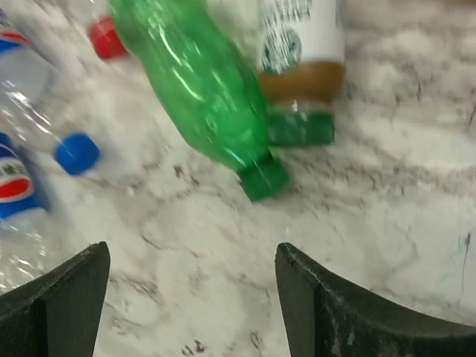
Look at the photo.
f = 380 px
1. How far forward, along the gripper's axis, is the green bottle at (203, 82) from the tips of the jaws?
It's 11.6 cm.
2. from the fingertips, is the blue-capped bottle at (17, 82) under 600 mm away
Yes
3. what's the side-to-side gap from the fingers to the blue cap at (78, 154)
For the blue cap at (78, 154): 8.7 cm left.
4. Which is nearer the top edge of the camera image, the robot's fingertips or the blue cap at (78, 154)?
The blue cap at (78, 154) is closer to the top edge than the robot's fingertips.
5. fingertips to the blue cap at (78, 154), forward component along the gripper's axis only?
The blue cap at (78, 154): 12.3 cm.
